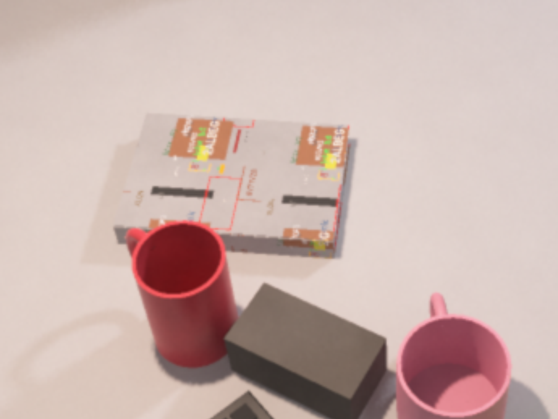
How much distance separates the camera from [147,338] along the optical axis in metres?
0.97

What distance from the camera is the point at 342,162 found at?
3.400 ft

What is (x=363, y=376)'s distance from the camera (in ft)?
2.89

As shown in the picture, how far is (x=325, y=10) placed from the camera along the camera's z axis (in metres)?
1.20

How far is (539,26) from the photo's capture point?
115.9 cm

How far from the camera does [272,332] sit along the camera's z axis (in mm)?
910
